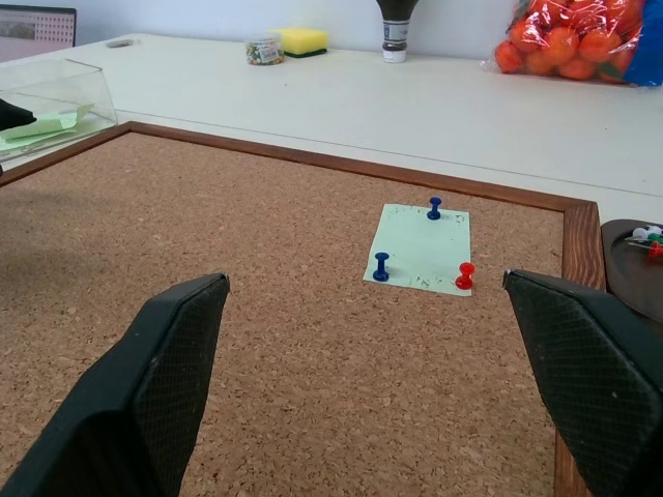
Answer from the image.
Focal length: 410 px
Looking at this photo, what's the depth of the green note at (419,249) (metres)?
0.217
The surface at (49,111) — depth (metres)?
0.371
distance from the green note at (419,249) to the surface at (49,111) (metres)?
0.365
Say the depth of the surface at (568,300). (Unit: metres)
0.076
